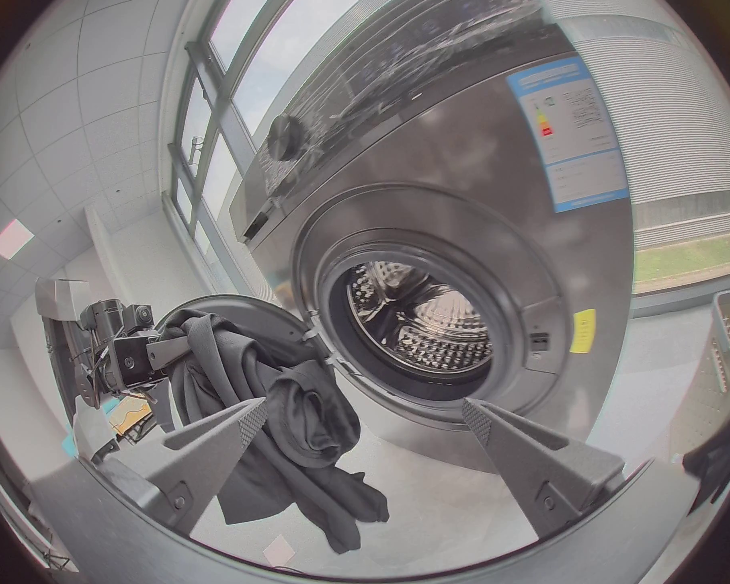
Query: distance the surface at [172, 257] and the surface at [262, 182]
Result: Looks like 3961 mm.
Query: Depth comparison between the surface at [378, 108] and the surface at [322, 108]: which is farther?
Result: The surface at [322, 108] is farther.
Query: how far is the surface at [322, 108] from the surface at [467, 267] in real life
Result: Somewhere around 226 mm.
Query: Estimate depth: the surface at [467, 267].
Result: That's 201 mm.
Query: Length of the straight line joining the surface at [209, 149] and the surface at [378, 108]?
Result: ~2294 mm
